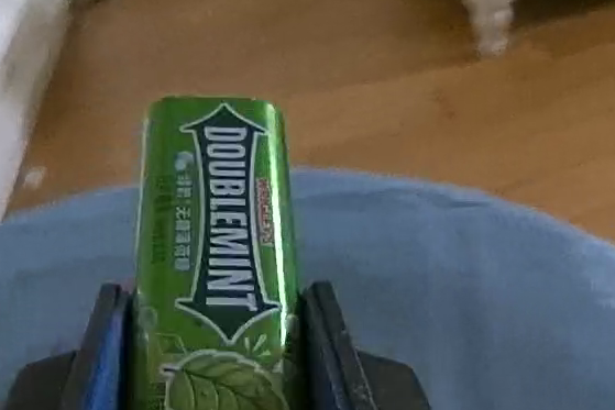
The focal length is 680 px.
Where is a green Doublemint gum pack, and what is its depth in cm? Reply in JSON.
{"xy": [216, 284], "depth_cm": 11.4}
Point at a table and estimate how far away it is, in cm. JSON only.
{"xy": [588, 350], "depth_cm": 22.0}
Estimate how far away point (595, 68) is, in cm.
130.0
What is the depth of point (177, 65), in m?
1.88
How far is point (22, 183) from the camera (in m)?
1.58
